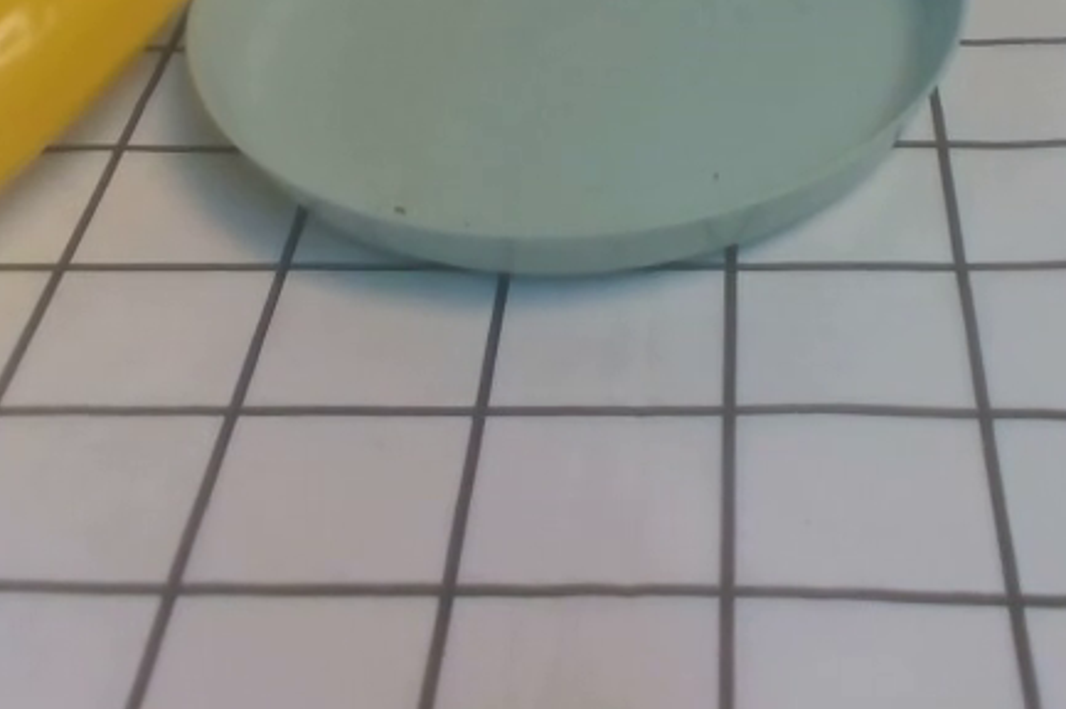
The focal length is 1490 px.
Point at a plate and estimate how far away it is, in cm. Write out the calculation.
Location: (584, 33)
Opposite edges: (188, 35), (956, 35)
Span in the image = 956 - 188 = 768 px
Actual span ≈ 18.8 cm
Depth = focal length · actual span / span in the image = 1490 · 18.8 / 768 = 36.5 cm
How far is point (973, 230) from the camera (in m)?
0.336
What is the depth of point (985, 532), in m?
0.275
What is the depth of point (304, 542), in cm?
28.0
